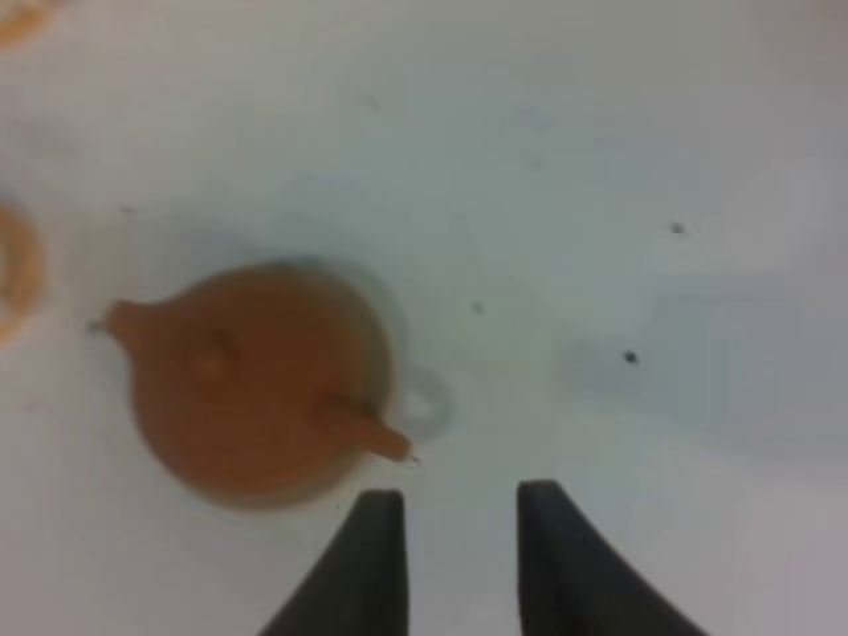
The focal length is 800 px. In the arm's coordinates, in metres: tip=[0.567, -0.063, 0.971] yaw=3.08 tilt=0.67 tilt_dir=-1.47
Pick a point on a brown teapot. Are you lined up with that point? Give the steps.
Brown teapot: at (252, 361)
Where the gripper would land if lowered straight down: (484, 528)
Error right in the image ≈ -0.080 m
Error up in the image ≈ 0.058 m
Image right, in the arm's axes = (cos(yaw), sin(yaw)) = (cos(3.08), sin(3.08)) = (-0.998, 0.062)
Image up, in the arm's axes = (-sin(yaw), cos(yaw)) = (-0.062, -0.998)
Move = error right × image right + error up × image up = -0.080 × (-0.998, 0.062) + 0.058 × (-0.062, -0.998) = (0.076, -0.063) m
Goal = tip + move = (0.567, -0.063) + (0.076, -0.063) = (0.643, -0.126) m
Length of the move = √(0.076² + (-0.063)²) = 0.099 m
Lined up (within 0.02 m)? 0.099 ≥ 0.02, so no
